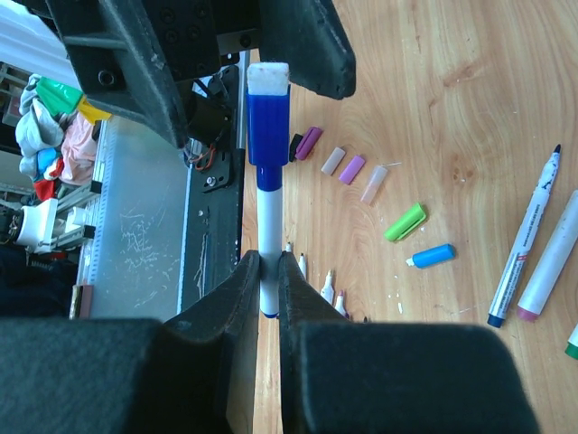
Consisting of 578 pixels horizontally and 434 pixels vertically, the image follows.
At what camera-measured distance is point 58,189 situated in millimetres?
1222

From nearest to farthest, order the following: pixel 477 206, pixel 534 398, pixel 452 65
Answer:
pixel 534 398, pixel 477 206, pixel 452 65

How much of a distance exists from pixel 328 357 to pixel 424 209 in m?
0.30

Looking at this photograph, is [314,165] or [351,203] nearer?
[351,203]

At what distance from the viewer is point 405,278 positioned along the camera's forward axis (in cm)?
30.4

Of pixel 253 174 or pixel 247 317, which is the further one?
pixel 253 174

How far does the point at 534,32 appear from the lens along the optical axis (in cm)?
27.5

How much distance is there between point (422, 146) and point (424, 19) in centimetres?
13.3

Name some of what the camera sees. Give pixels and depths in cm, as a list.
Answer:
- marker (268,221): 12.6 cm

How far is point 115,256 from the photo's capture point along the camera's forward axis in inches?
27.89

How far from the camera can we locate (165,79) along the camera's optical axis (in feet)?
0.31

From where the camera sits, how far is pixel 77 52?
5.16 inches

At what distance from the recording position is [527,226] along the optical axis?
243 millimetres

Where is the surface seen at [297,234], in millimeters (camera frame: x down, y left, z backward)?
(22, -13, -397)

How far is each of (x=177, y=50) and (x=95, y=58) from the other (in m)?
0.04

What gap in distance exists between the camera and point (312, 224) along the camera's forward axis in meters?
0.39

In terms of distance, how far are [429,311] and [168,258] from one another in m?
0.42

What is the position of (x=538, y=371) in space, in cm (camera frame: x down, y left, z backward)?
(10.3, -16.7, -23.0)
